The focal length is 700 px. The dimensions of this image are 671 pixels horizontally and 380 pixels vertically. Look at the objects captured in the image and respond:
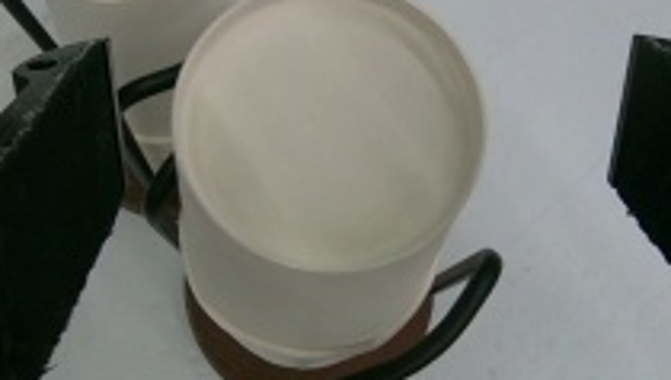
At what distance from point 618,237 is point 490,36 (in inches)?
4.50

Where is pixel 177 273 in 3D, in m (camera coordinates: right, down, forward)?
(-0.070, 0.036, 0.311)

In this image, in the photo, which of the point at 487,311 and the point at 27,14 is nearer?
the point at 27,14

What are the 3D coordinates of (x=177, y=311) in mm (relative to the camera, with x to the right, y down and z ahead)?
(-69, 52, 307)

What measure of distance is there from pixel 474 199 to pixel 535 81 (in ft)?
0.229

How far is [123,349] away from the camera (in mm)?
301

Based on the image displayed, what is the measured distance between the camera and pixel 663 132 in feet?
0.333

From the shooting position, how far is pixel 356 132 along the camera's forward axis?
0.392ft

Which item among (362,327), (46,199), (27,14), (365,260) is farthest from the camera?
(27,14)

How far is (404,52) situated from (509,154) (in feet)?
0.730

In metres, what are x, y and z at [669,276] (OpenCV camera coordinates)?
(0.151, 0.038, 0.325)

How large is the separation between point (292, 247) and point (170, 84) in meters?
0.102

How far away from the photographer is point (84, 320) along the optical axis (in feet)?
0.994

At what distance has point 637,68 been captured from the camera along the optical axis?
10.6 centimetres

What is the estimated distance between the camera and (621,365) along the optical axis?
31.3 centimetres

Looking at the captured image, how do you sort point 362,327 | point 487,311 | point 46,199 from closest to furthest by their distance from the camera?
point 46,199
point 362,327
point 487,311

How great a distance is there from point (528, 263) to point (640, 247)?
0.176 ft

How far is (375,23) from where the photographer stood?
12.4cm

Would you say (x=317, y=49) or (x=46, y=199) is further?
(x=317, y=49)

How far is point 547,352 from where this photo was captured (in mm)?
312

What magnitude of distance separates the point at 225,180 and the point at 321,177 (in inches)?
0.63

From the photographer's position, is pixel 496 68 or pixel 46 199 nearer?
pixel 46 199

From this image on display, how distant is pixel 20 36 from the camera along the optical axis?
0.335 m
